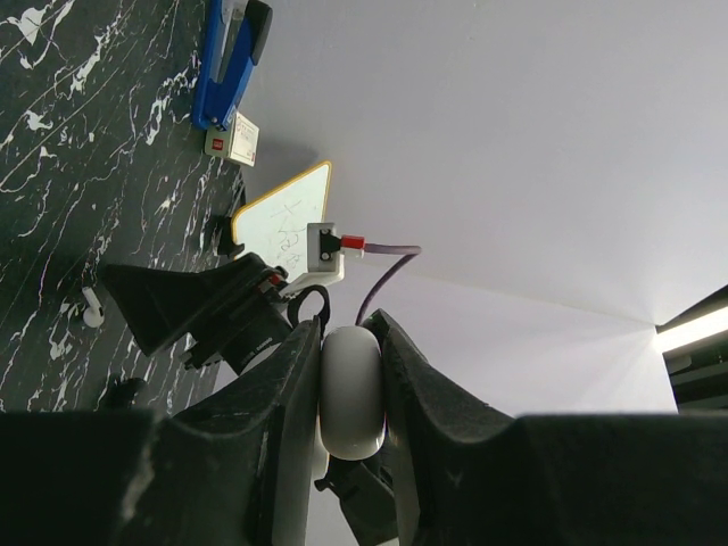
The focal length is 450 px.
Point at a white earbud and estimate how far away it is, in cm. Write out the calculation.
Pixel: (353, 381)
Edges: (352, 327), (352, 460)
Size in pixels = 460 - 327 = 133 px
Actual size: about 3.9 cm
Distance from the camera = focal length * actual size / size in pixels = 450 * 3.9 / 133 = 13.2 cm
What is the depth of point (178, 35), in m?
0.403
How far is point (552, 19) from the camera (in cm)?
48.0
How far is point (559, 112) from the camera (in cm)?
58.7
